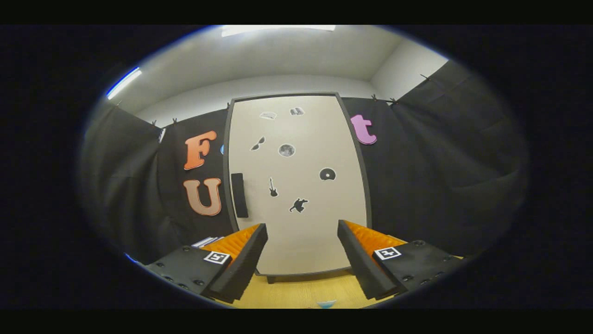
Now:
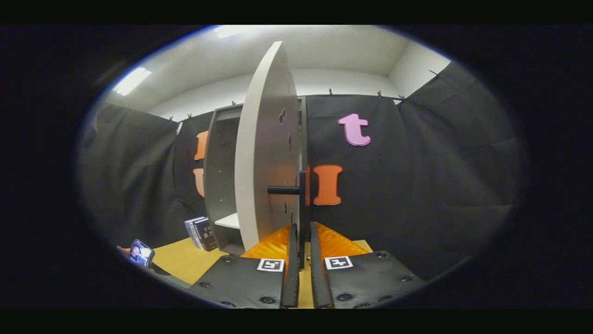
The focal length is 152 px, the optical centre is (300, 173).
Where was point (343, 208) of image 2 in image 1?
hidden
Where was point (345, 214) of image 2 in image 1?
hidden
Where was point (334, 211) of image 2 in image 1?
hidden
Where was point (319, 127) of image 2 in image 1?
hidden
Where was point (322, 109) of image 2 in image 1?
hidden
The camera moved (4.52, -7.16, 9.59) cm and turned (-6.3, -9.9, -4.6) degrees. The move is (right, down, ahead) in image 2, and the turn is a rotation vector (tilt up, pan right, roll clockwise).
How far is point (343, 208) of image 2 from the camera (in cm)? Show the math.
In image 1: hidden, so can't triangulate
Depth ≈ 63.4 cm
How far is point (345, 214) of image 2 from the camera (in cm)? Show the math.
In image 1: hidden, so can't triangulate
Depth ≈ 63.3 cm
